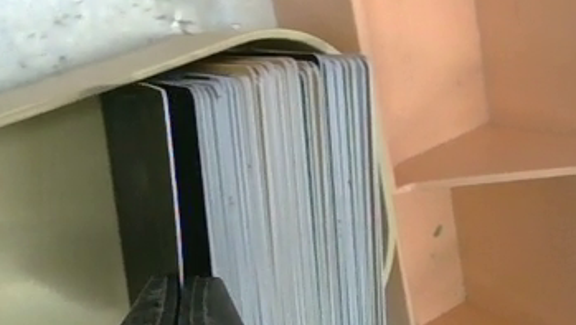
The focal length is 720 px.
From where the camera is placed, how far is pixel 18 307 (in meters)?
0.20

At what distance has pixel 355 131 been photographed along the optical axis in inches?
7.38

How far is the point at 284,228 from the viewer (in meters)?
0.18

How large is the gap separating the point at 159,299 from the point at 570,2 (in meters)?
0.16

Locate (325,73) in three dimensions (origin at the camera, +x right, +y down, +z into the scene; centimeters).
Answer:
(0.9, -2.2, 18.1)

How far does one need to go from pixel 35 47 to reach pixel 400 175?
119mm

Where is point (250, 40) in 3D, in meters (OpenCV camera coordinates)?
(-0.010, -0.031, 0.184)

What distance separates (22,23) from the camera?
19.3cm

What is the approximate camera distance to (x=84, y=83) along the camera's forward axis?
171mm

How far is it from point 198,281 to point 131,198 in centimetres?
6.4

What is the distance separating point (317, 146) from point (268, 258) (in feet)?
0.10

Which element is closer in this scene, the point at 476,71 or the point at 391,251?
the point at 391,251

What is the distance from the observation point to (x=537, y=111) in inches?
9.45

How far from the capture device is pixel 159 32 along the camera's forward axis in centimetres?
21.6

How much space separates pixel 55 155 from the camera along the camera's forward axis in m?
0.20

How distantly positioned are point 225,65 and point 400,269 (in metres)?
0.09

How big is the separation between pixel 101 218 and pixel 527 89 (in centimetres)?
14.2

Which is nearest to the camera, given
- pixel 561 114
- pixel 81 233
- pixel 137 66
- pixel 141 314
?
pixel 141 314

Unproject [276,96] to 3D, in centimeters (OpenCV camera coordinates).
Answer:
(-0.3, -1.6, 17.3)

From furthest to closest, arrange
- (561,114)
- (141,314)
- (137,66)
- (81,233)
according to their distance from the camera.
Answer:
(561,114) → (81,233) → (137,66) → (141,314)

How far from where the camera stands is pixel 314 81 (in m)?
0.18

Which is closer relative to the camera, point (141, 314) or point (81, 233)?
point (141, 314)

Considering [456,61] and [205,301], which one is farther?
[456,61]
